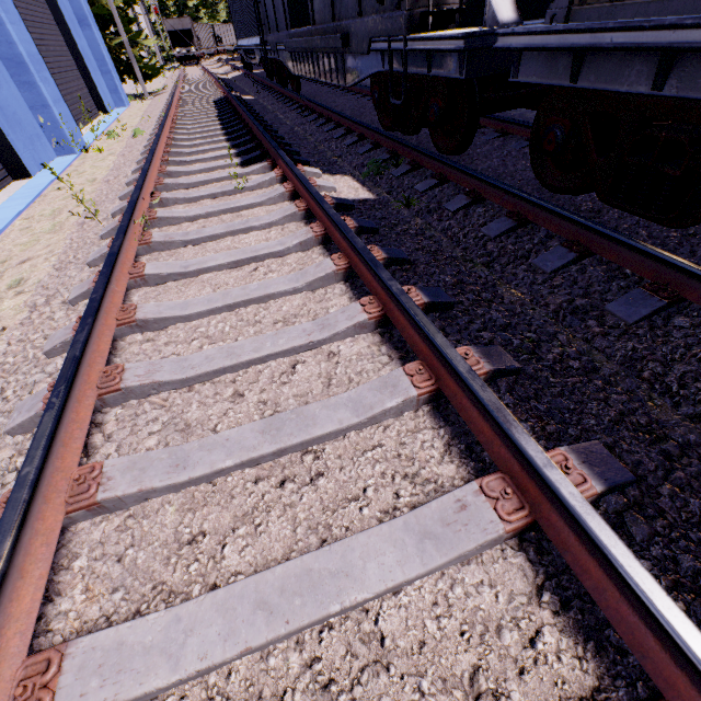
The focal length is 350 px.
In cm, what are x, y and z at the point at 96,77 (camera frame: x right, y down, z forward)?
(-1036, -1117, 1432)

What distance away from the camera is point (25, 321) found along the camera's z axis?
10.7ft

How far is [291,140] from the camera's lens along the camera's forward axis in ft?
25.3

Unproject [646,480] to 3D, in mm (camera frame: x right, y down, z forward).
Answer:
(1387, 608, 1641)

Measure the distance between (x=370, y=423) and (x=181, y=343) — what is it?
1646 millimetres

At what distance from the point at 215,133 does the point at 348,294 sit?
26.3 feet

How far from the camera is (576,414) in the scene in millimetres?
1937

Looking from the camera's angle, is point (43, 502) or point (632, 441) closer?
point (43, 502)

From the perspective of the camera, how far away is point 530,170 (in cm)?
475

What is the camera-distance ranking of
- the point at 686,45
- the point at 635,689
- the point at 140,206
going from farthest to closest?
the point at 140,206 > the point at 686,45 > the point at 635,689

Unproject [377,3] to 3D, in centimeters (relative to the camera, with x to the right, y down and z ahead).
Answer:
(36, -464, 470)

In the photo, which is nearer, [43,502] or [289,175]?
[43,502]

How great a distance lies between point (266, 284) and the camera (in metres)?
3.05

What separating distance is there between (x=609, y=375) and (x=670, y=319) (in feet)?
2.30

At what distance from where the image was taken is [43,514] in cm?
154

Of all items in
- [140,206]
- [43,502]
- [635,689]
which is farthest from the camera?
[140,206]

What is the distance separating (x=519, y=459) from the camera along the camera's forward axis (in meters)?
1.52

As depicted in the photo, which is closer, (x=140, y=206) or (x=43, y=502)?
(x=43, y=502)

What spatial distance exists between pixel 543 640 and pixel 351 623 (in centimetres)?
68

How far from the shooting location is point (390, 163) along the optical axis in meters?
5.42

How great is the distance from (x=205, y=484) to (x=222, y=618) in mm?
642

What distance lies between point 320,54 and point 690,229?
7886 mm

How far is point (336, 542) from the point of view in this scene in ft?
4.81
